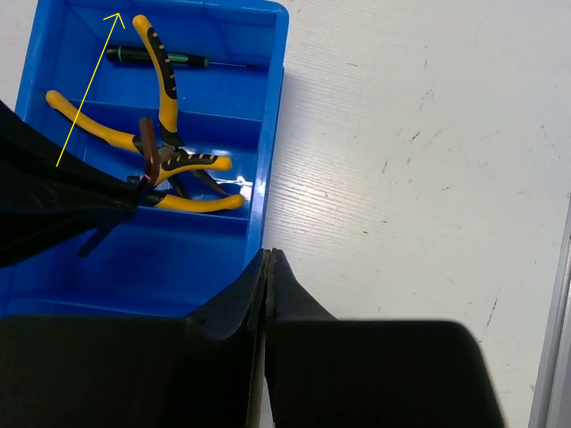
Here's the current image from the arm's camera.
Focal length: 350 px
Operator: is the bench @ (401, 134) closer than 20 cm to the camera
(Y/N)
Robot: N.
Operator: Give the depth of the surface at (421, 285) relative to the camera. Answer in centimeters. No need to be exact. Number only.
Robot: 33
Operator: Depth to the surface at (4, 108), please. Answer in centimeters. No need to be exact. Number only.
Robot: 15
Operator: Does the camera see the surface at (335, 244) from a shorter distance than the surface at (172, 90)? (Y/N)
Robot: N.
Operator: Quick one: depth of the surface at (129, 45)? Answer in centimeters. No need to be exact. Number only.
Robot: 34
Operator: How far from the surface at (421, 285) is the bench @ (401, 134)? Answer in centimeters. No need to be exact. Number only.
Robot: 15
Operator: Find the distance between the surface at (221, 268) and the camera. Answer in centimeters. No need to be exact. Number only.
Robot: 33
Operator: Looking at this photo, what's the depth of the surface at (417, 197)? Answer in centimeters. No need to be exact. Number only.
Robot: 34
